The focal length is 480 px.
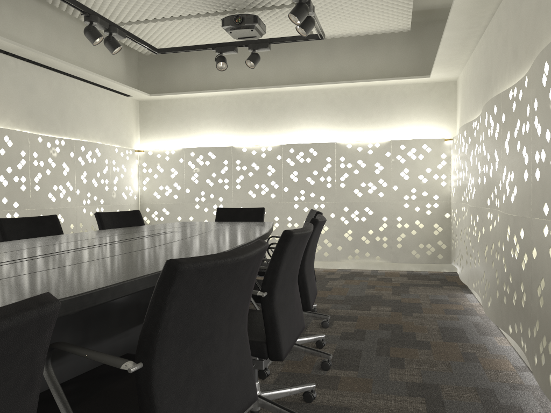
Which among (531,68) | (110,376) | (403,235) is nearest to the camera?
(110,376)

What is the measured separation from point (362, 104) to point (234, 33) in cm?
177

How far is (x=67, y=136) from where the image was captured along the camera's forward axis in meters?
4.61

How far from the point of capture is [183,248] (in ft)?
6.37

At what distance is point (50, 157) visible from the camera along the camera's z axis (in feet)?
14.2

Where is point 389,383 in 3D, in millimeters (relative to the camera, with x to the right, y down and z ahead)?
(520, 810, 2180)

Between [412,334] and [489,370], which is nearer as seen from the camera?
[489,370]

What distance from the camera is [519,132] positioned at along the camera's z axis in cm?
225

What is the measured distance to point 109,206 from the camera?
5.19 m

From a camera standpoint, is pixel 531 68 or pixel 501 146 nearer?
pixel 531 68

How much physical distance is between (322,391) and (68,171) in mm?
3458

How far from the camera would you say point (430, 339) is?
9.22ft

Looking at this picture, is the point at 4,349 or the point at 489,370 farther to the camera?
the point at 489,370

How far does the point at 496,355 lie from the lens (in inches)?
99.5

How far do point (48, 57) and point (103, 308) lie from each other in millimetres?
3146

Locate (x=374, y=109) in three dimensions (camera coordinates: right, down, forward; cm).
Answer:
(108, -106, 523)

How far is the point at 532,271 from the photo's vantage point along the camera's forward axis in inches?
79.8

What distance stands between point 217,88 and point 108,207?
187 cm

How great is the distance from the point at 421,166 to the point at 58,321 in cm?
425

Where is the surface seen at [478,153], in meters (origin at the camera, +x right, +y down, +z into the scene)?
(1.42, -0.37, 3.34)

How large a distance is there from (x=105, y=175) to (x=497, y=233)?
3.93m

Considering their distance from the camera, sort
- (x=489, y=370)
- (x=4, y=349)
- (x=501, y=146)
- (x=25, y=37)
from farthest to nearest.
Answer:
(x=25, y=37) > (x=501, y=146) > (x=489, y=370) > (x=4, y=349)

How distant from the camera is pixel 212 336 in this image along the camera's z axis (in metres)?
1.09
